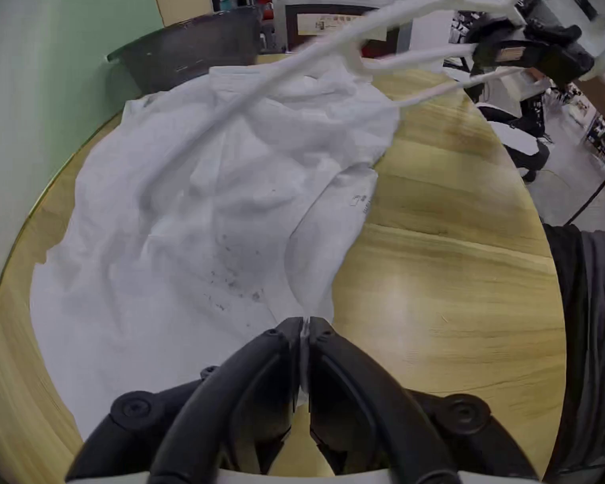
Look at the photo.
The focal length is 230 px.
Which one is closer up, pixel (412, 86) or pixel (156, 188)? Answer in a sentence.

It looks like pixel (156, 188) is nearer.

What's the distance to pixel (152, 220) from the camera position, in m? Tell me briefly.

Estimated at 0.174 metres.

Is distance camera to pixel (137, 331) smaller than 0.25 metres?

Yes

